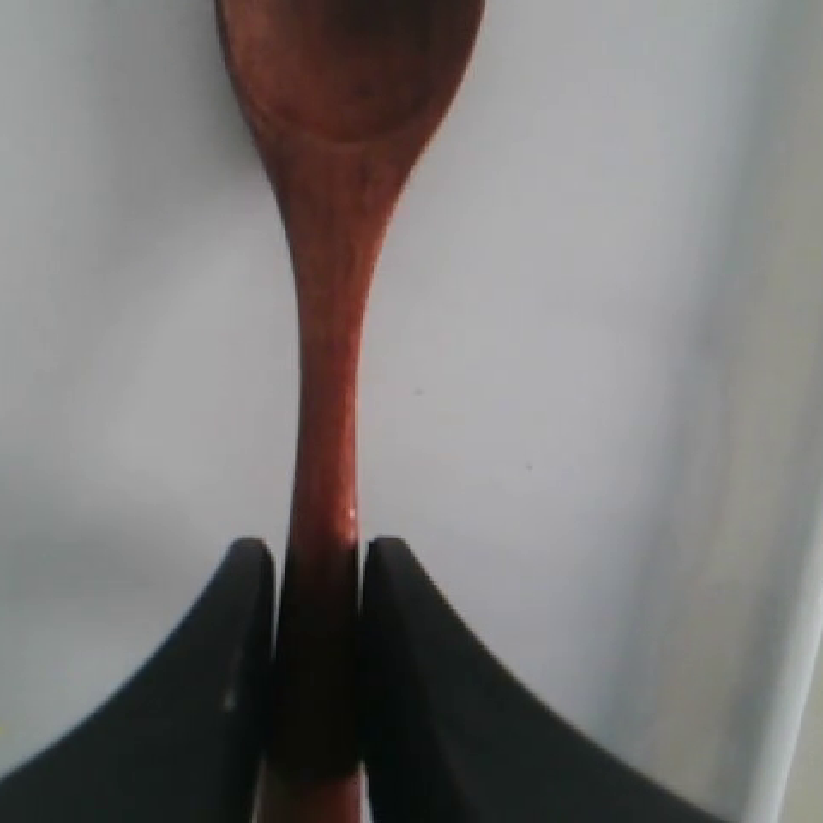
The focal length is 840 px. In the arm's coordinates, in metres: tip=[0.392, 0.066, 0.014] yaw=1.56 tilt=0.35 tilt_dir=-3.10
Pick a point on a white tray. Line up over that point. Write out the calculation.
White tray: pixel (40, 352)
Where the gripper would land: (320, 597)
Error right in the image ≈ -0.048 m
Error up in the image ≈ 0.034 m
Image right, in the arm's axes = (cos(yaw), sin(yaw)) = (cos(1.56), sin(1.56)) = (0.011, 1.000)
Image up, in the arm's axes = (-sin(yaw), cos(yaw)) = (-1.000, 0.011)
Move = error right × image right + error up × image up = -0.048 × (0.011, 1.000) + 0.034 × (-1.000, 0.011) = (-0.035, -0.048) m
Goal = tip + move = (0.392, 0.066) + (-0.035, -0.048) = (0.357, 0.018) m
Length of the move = √((-0.035)² + (-0.048)²) = 0.059 m
Lined up to begin with (within 0.02 m)? 0.059 ≥ 0.02, so no
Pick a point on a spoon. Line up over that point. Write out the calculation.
Spoon: pixel (345, 84)
Where the gripper would land: (320, 597)
Error right in the image ≈ 0.002 m
Error up in the image ≈ 0.073 m
Image right, in the arm's axes = (cos(yaw), sin(yaw)) = (cos(1.56), sin(1.56)) = (0.011, 1.000)
Image up, in the arm's axes = (-sin(yaw), cos(yaw)) = (-1.000, 0.011)
Move = error right × image right + error up × image up = 0.002 × (0.011, 1.000) + 0.073 × (-1.000, 0.011) = (-0.073, 0.003) m
Goal = tip + move = (0.392, 0.066) + (-0.073, 0.003) = (0.319, 0.069) m
Length of the move = √((-0.073)² + 0.003²) = 0.073 m
Lined up to begin with (within 0.02 m)? 0.073 ≥ 0.02, so no
